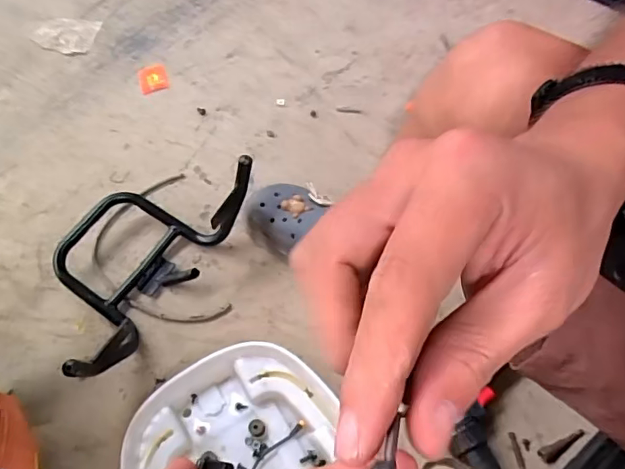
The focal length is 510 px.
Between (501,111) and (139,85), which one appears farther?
(139,85)

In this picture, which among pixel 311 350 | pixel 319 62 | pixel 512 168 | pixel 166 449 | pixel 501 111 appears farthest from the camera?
pixel 319 62

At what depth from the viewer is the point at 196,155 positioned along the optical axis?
876mm

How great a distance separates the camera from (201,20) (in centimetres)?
106.3

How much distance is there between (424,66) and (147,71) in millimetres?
532

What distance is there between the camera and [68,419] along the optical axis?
2.167ft

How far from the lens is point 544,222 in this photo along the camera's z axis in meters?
0.152

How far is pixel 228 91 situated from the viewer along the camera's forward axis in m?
0.943

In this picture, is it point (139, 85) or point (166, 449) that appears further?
point (139, 85)

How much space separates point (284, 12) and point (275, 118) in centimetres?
29.2

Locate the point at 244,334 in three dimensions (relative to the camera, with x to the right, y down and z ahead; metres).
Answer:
(-0.096, 0.140, 0.710)

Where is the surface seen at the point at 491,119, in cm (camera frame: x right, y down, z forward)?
(11.1, -7.1, 31.7)

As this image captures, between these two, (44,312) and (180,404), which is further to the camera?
(44,312)

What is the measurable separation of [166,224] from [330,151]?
0.974 ft

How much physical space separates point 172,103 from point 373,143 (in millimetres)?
384

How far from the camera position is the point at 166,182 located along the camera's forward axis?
2.775 feet

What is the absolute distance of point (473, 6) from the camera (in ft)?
3.426

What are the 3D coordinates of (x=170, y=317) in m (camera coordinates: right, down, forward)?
(-0.202, 0.118, 0.719)

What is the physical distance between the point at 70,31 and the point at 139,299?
25.52 inches

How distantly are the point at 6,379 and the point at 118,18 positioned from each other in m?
0.756

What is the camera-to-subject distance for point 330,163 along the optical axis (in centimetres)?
85.4

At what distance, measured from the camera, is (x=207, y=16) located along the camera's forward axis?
1.069 meters

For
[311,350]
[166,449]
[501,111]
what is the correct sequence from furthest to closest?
[311,350], [166,449], [501,111]
